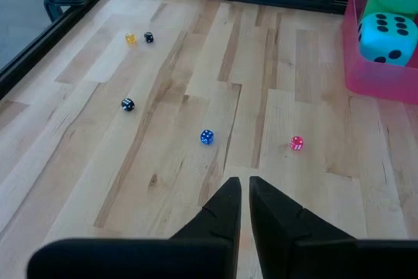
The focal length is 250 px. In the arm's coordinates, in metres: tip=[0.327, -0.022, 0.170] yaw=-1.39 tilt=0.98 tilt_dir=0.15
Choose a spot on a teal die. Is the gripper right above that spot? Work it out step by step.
Teal die: pixel (388, 37)
Where the gripper would land: (226, 265)
Offset right in the image ≈ 0.245 m
Offset up in the image ≈ 0.298 m
Image right, in the arm's axes = (cos(yaw), sin(yaw)) = (cos(-1.39), sin(-1.39)) = (0.180, -0.984)
Image up, in the arm's axes = (-sin(yaw), cos(yaw)) = (0.984, 0.180)
Move = offset right × image right + offset up × image up = 0.245 × (0.180, -0.984) + 0.298 × (0.984, 0.180) = (0.337, -0.187) m
Target = tip + move = (0.327, -0.022) + (0.337, -0.187) = (0.664, -0.209) m
Distance to move = √(0.337² + (-0.187)²) = 0.385 m
Lined up (within 0.02 m)? 0.385 ≥ 0.02, so no
